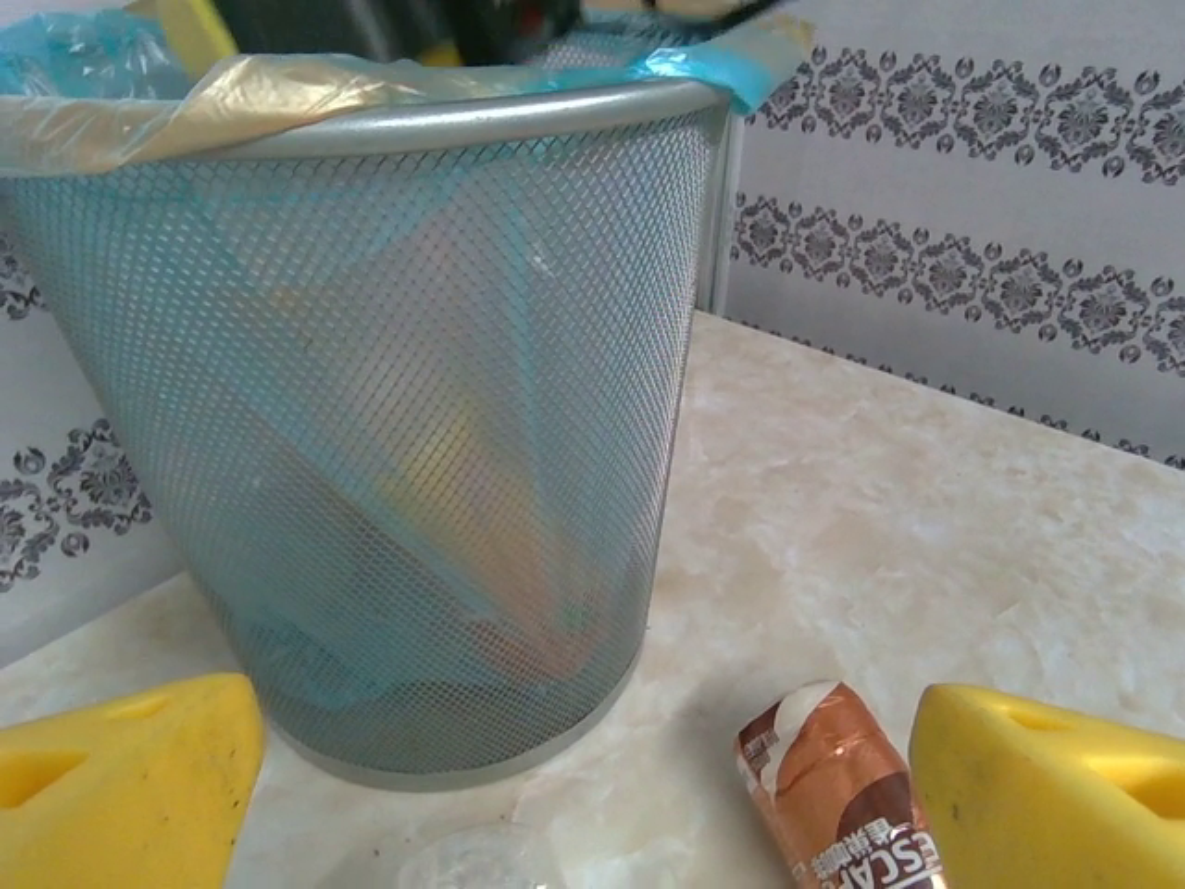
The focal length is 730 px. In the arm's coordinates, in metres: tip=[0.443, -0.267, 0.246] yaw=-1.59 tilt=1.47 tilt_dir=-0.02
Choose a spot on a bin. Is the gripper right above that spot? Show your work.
Bin: at (410, 463)
Spot straight below the gripper: below the picture
Error right in the picture ≈ -0.051 m
Error up in the picture ≈ 0.118 m
Picture right, in the arm's axes = (cos(yaw), sin(yaw)) = (cos(-1.59), sin(-1.59)) = (-0.019, -1.000)
Picture up, in the arm's axes = (-sin(yaw), cos(yaw)) = (1.000, -0.019)
Move = error right · picture right + error up · picture up = -0.051 · (-0.019, -1.000) + 0.118 · (1.000, -0.019) = (0.119, 0.049) m
New position = tip + move = (0.443, -0.267) + (0.119, 0.049) = (0.562, -0.218) m
Distance to move = √(0.119² + 0.049²) = 0.129 m
Lined up (within 0.02 m)? 0.129 ≥ 0.02, so no
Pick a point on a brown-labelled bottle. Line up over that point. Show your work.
Brown-labelled bottle: at (843, 797)
Spot straight below the gripper: below the picture
Error right in the picture ≈ 0.094 m
Error up in the picture ≈ 0.095 m
Picture right, in the arm's axes = (cos(yaw), sin(yaw)) = (cos(-1.59), sin(-1.59)) = (-0.019, -1.000)
Picture up, in the arm's axes = (-sin(yaw), cos(yaw)) = (1.000, -0.019)
Move = error right · picture right + error up · picture up = 0.094 · (-0.019, -1.000) + 0.095 · (1.000, -0.019) = (0.093, -0.096) m
New position = tip + move = (0.443, -0.267) + (0.093, -0.096) = (0.536, -0.363) m
Distance to move = √(0.093² + (-0.096)²) = 0.134 m
Lined up already (within 0.02 m)? 0.134 ≥ 0.02, so no
